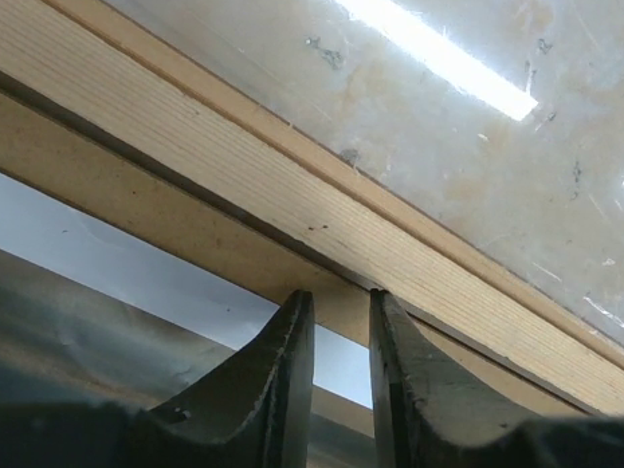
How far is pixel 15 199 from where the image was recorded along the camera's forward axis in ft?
0.416

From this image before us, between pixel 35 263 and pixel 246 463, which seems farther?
pixel 35 263

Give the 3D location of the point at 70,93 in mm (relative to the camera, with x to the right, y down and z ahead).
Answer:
(-50, -29, 122)

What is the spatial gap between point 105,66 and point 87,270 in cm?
4.6

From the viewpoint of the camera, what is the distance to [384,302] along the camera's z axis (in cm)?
13.6

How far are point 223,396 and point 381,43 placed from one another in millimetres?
92

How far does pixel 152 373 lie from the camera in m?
0.149

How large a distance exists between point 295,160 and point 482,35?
0.183 feet

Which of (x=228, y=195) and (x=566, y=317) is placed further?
(x=566, y=317)

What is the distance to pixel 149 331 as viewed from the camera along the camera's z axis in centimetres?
14.5

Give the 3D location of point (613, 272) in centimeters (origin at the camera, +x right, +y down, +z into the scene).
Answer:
(9.5, 1.2, 17.8)

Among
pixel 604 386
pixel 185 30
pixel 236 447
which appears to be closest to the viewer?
pixel 236 447

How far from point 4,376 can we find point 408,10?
0.129m

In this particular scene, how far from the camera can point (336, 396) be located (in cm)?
16.2

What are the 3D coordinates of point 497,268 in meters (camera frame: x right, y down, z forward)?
(0.054, 0.010, 0.167)

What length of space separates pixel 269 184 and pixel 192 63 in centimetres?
3.2

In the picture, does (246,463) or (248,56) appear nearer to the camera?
(246,463)

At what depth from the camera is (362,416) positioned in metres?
0.167

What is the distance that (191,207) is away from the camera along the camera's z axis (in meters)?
0.135

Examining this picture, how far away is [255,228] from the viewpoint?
0.458 ft

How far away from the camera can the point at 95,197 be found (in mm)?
130

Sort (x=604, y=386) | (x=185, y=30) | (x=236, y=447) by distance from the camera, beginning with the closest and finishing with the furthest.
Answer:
(x=236, y=447) < (x=185, y=30) < (x=604, y=386)

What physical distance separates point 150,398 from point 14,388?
0.032 m
